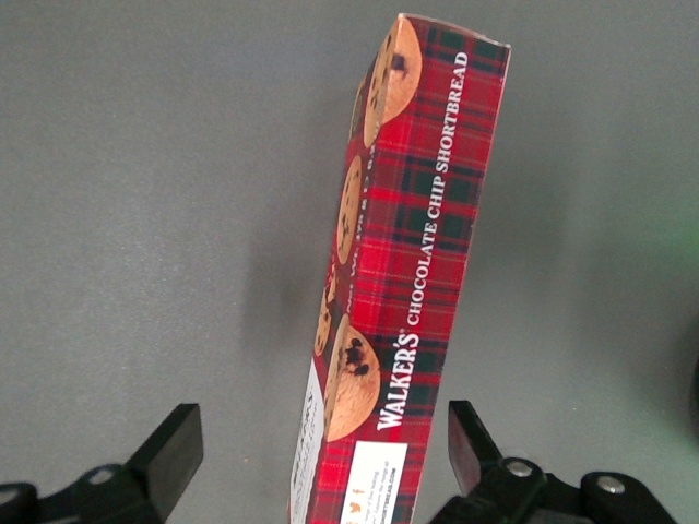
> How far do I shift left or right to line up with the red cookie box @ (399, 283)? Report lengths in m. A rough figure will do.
0.03 m to the right
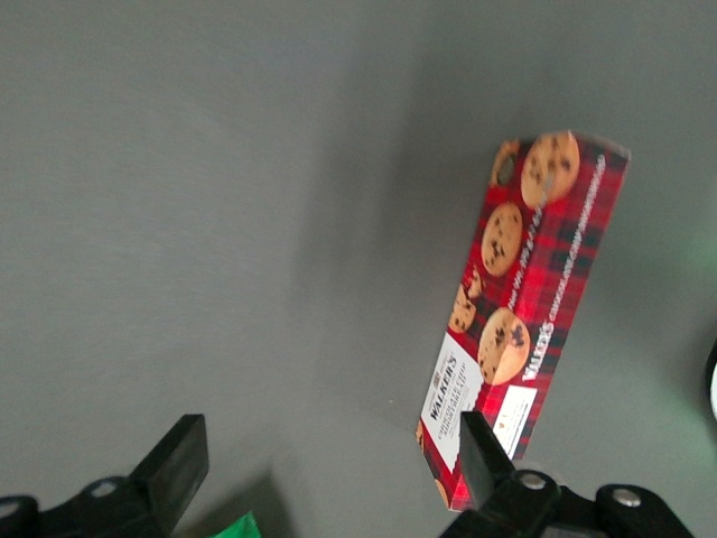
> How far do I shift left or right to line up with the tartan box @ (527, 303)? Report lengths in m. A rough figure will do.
0.10 m to the right
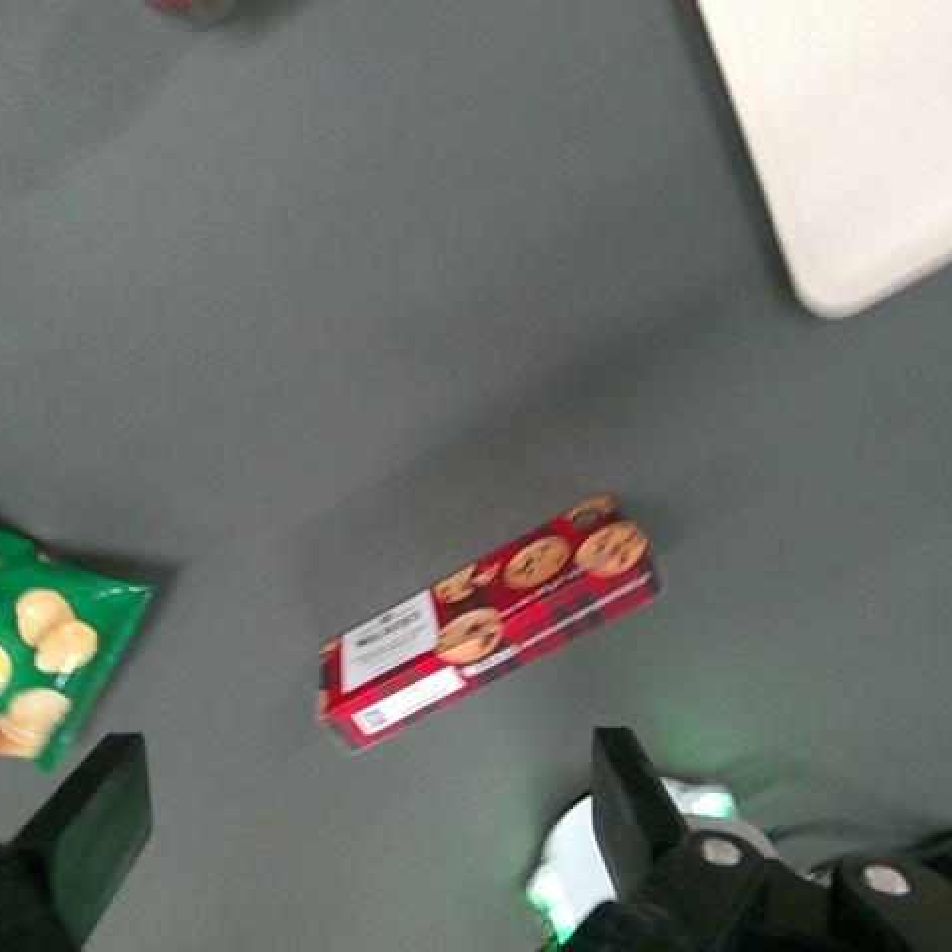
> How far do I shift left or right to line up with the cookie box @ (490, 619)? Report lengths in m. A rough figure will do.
0.06 m to the right
